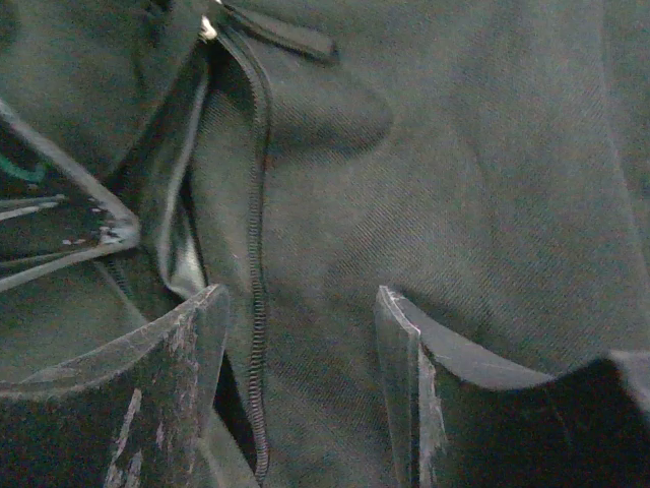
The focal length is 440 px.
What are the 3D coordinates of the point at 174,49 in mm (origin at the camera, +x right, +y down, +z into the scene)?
(-54, -69, 155)

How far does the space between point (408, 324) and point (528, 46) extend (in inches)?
4.14

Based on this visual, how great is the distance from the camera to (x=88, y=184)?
15.3 centimetres

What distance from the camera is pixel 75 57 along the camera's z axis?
17.9cm

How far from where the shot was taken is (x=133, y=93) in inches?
7.27

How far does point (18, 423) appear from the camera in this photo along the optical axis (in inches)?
1.86

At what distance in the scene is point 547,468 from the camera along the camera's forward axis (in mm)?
45

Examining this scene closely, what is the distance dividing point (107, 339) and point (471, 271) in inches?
5.67

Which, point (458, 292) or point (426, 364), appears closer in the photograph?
point (426, 364)

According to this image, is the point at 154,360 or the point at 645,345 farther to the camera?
the point at 645,345

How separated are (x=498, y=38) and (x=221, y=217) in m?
0.115

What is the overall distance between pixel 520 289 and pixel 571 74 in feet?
0.234

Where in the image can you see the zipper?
(258,254)

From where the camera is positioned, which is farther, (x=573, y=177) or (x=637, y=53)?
(x=637, y=53)

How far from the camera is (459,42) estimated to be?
149mm

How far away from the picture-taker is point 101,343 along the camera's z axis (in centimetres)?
17.8

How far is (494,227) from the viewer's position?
0.137 meters

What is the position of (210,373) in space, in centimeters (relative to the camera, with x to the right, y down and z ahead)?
(-3.2, 3.7, 12.4)
